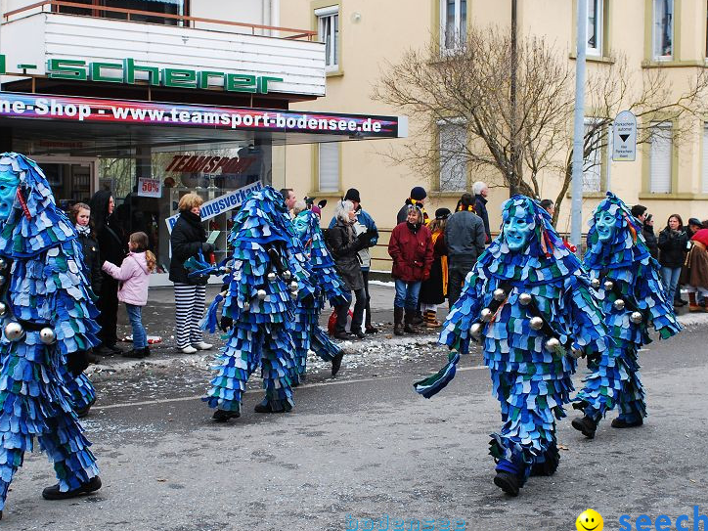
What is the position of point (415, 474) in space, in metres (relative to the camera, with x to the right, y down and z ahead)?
(0.39, 1.34, 6.54)

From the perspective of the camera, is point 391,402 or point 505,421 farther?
point 391,402

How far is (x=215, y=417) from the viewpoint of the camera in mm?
8170

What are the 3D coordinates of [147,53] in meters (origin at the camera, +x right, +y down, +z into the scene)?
(-3.31, -3.39, 16.30)

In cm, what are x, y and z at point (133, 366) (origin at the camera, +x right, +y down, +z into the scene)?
(-235, 107, 1091)

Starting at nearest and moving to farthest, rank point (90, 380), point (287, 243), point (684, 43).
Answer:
point (287, 243) < point (90, 380) < point (684, 43)

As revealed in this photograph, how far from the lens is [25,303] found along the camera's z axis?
5.72m

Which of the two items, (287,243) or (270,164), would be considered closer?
(287,243)

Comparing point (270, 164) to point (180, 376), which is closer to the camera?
point (180, 376)

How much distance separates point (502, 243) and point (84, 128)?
1136cm

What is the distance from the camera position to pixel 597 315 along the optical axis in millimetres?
6463

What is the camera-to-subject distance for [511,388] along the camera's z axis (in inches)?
248

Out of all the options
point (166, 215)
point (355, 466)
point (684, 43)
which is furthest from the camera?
point (684, 43)

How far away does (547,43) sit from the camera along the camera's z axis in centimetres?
2160

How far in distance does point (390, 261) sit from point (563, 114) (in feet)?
18.9

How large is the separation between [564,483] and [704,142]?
20.4 metres

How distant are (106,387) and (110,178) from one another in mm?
8609

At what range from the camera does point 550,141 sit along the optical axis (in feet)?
66.5

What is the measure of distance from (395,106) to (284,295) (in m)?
15.3

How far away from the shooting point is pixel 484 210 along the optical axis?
15.3 m

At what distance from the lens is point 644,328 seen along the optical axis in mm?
8017

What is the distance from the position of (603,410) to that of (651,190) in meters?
17.9

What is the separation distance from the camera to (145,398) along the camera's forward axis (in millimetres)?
9411
